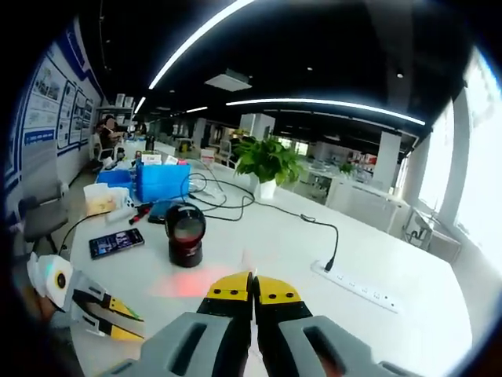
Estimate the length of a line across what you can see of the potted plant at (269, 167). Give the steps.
True size ≈ 27.5 cm
Opposite edges: (248, 140), (282, 183)
Size in pixels = sqrt((282 - 248)^2 + (183 - 140)^2) = 55 px
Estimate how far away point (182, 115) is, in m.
5.206
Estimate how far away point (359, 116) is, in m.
3.855
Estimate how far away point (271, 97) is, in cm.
411.4
